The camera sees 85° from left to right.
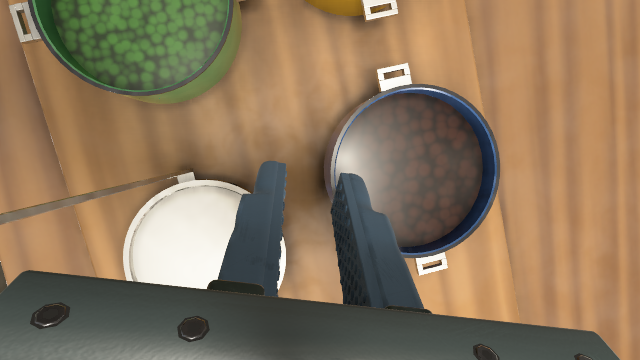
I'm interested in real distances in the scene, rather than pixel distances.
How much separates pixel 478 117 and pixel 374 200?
0.098 metres

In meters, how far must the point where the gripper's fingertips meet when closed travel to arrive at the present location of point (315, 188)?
0.152

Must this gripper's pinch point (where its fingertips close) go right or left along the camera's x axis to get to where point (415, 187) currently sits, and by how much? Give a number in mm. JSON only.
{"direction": "right", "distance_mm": 79}

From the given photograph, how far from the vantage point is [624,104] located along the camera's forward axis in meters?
0.335

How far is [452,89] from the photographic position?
30.8 cm

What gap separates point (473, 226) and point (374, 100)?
0.121m

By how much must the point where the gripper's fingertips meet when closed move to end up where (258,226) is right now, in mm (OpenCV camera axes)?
(-13, 10, -50)

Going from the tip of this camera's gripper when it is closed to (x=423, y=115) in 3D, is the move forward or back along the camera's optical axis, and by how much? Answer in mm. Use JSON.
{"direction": "forward", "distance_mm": 118}

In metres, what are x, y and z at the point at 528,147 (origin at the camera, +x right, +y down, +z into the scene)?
(0.196, -0.031, 0.330)

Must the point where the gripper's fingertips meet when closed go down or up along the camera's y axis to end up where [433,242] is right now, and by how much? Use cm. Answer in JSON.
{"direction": "down", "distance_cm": 4.7}

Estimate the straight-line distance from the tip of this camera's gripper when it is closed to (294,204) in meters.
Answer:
0.154

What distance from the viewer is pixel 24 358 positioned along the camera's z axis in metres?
0.046

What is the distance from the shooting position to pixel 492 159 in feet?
0.873

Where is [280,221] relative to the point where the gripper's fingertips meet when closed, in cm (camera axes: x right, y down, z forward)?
(-0.8, 1.0, -4.4)

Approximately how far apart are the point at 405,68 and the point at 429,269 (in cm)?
15.4

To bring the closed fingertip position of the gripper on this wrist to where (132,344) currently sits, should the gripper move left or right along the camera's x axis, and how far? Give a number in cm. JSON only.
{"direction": "left", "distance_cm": 2.3}

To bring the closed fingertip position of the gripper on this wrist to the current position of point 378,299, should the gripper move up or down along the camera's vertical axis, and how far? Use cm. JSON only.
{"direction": "down", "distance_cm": 2.7}

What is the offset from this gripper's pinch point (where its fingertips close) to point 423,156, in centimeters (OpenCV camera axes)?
(8.5, -2.2, 12.1)

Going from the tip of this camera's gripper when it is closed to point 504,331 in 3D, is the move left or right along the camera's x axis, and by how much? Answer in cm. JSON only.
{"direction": "right", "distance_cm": 4.0}

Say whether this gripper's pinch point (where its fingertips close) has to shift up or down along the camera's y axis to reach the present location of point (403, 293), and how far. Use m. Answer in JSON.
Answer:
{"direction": "down", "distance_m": 0.026}
